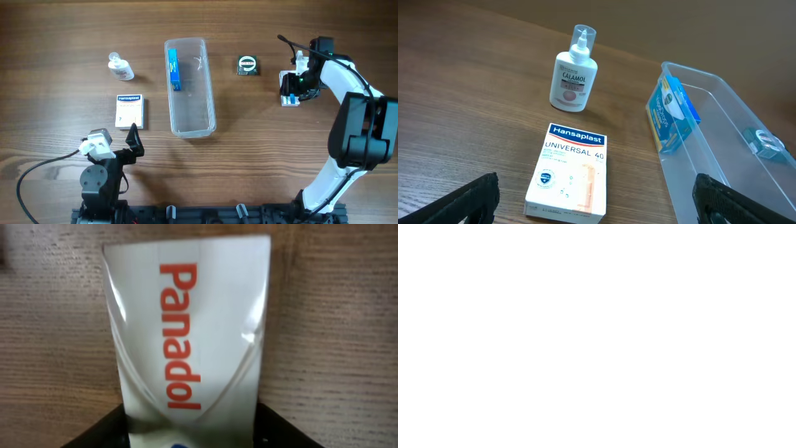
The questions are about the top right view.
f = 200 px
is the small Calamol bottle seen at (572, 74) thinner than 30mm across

no

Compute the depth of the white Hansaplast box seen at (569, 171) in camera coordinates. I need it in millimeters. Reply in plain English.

The distance from the camera to the white Hansaplast box seen at (569, 171) is 224mm.

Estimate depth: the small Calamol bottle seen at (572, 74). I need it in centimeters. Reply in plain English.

The camera sees the small Calamol bottle seen at (572, 74) at a depth of 29.5cm.

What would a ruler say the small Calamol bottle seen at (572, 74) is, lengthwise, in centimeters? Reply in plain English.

Judging from the image, the small Calamol bottle seen at (572, 74) is about 13.9cm long.

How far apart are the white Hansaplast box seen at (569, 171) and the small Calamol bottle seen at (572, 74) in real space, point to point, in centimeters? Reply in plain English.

Measured point to point, the white Hansaplast box seen at (569, 171) and the small Calamol bottle seen at (572, 74) are 14.0cm apart.

